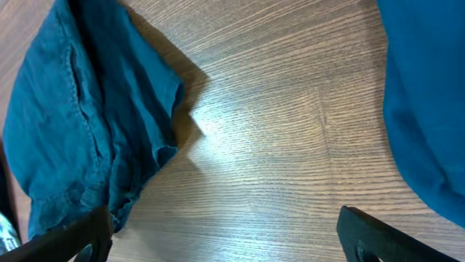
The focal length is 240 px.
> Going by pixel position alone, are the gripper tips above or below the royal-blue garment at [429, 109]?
Below
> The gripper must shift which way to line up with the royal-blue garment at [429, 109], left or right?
Right
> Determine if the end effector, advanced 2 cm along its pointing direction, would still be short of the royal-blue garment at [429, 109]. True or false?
True
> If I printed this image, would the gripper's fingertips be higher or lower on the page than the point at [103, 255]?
Higher
